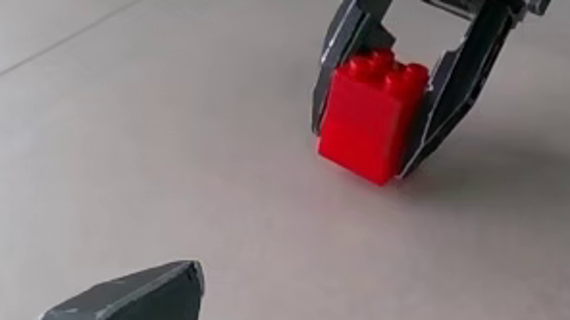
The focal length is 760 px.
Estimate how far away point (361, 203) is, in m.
0.296
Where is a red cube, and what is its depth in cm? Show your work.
Position in the image: (376, 118)
Opposite edges: (350, 171), (391, 50)
Size in pixels = √((391 − 350)² + (171 − 50)²) = 128 px
True size ≈ 4.9 cm
Depth = focal length × true size / size in pixels = 760 × 4.9 / 128 = 29.1 cm
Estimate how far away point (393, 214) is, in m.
0.293
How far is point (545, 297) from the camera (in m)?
0.267
